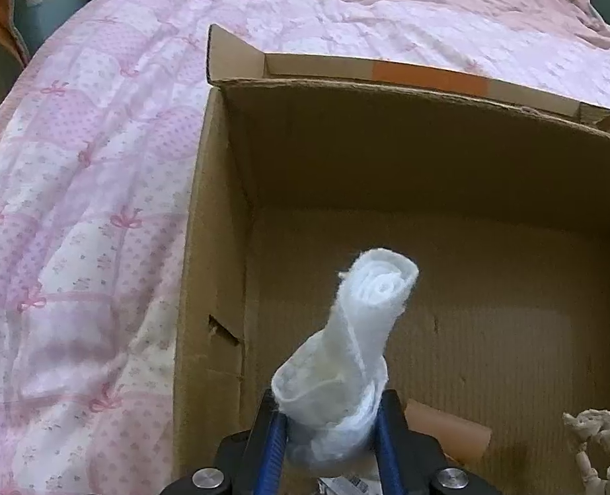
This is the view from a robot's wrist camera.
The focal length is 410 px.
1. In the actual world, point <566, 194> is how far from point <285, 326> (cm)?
17.4 cm
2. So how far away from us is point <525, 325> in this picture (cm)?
21.6 cm
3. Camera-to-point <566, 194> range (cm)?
19.3 cm
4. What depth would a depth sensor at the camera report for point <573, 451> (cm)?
18.5 cm
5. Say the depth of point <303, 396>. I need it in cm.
9.7 cm
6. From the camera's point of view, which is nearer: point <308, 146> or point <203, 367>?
point <203, 367>
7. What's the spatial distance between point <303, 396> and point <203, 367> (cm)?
4.7 cm
